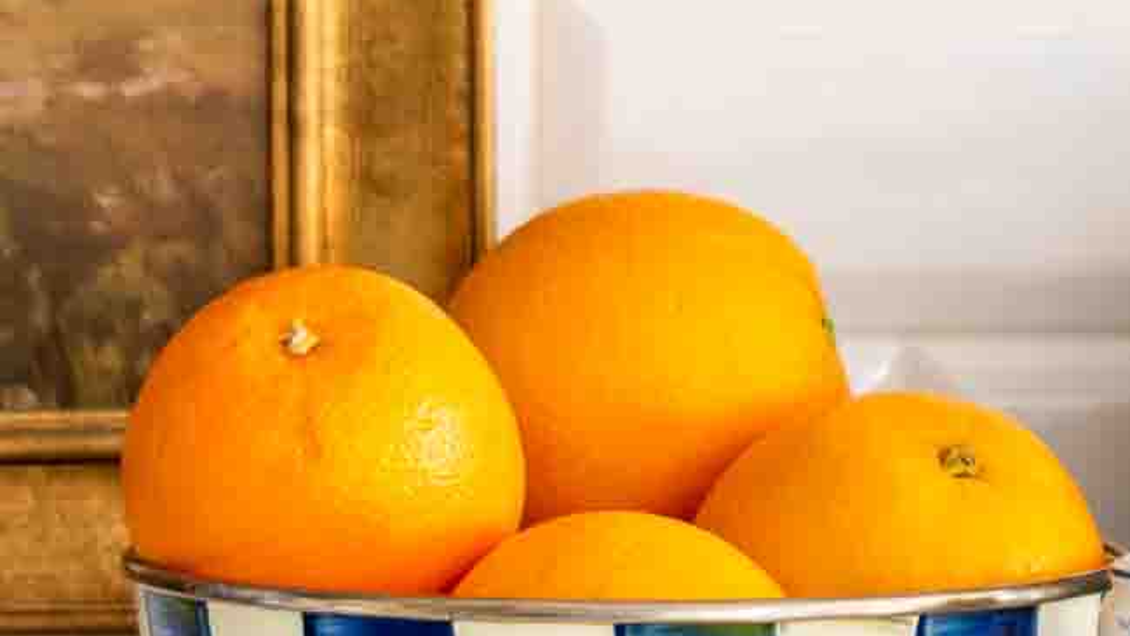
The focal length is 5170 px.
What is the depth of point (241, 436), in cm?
98.2
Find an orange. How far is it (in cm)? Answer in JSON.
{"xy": [906, 500], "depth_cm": 98.9}
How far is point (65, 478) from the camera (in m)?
1.121
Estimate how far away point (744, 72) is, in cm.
114.4
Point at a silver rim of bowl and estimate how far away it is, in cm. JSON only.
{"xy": [622, 610], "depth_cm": 95.9}
